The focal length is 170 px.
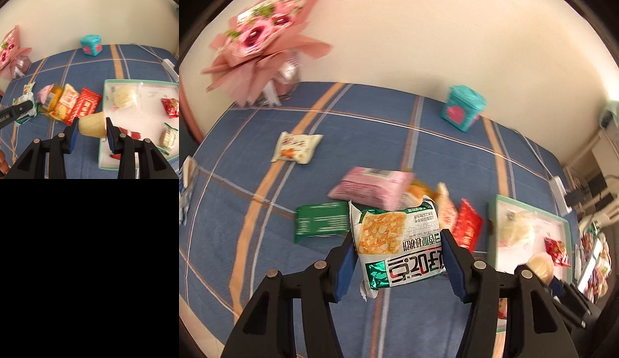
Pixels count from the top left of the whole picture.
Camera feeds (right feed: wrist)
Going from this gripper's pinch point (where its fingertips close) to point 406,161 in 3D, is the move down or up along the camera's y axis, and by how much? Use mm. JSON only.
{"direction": "up", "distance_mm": 84}

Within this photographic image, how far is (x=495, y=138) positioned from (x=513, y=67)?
216 millimetres

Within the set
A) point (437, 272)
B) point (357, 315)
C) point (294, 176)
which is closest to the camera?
point (437, 272)

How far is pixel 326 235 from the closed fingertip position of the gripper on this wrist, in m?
0.114

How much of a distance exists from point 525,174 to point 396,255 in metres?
0.411

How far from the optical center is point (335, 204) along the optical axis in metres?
0.210

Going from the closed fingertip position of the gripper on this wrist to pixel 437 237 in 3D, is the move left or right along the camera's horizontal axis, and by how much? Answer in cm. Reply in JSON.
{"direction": "right", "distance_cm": 2.6}

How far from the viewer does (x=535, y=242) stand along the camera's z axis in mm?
256

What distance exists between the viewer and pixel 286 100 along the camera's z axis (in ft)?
1.091

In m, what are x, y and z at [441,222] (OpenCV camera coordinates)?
(0.055, 0.042, 0.204)

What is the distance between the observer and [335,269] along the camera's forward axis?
0.072 m

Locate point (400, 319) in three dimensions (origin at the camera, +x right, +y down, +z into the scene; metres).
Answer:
(0.003, 0.169, 0.174)

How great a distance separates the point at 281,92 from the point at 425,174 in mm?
430

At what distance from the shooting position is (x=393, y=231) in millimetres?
101

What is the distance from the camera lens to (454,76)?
1.145 feet

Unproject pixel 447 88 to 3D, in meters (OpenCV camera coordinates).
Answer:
(0.133, -0.272, 0.384)

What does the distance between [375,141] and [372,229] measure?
229mm

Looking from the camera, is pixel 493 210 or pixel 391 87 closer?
pixel 493 210

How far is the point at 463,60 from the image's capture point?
1.005ft

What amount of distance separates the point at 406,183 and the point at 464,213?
0.337 feet

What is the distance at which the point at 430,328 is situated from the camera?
0.171 m

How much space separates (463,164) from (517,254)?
20.6 centimetres

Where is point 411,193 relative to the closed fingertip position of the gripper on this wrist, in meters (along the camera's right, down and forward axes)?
(0.017, -0.030, 0.079)

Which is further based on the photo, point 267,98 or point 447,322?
point 267,98

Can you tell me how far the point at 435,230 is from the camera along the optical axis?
105 mm

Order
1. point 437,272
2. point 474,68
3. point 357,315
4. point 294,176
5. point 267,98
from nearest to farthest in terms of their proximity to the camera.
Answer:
point 437,272
point 357,315
point 294,176
point 267,98
point 474,68

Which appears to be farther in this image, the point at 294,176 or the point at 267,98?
the point at 267,98
